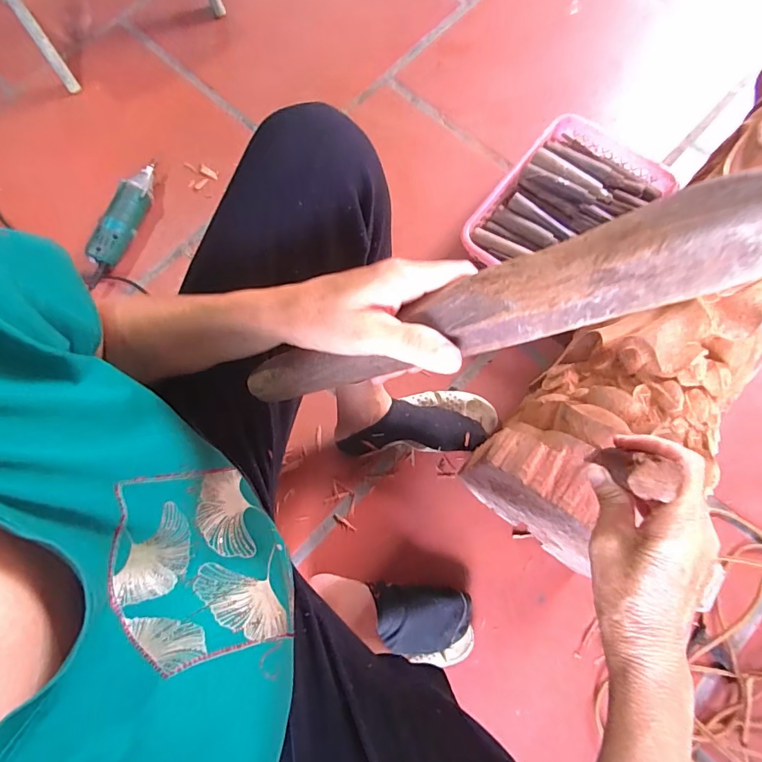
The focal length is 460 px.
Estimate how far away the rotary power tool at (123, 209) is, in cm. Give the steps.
Edges: (153, 163), (96, 266)
Physical span parallel to the image plane: about 20.2 cm
Apparent span = sqrt((153 - 96)^2 + (266 - 163)^2) = 118 px
Distance from the camera = focal length * physical span / apparent span = 460 * 20.2 / 118 = 78.7 cm
